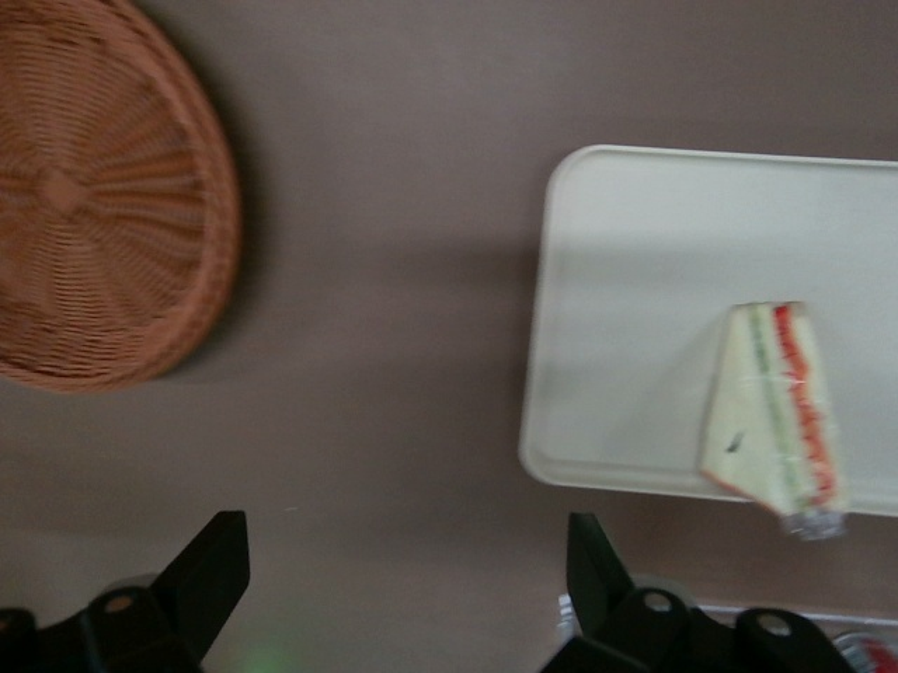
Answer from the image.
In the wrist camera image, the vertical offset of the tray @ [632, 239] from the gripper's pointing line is 8.8 cm up.
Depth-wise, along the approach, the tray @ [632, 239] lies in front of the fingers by 23.9 cm.
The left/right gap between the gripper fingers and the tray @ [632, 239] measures 14.1 cm to the right.
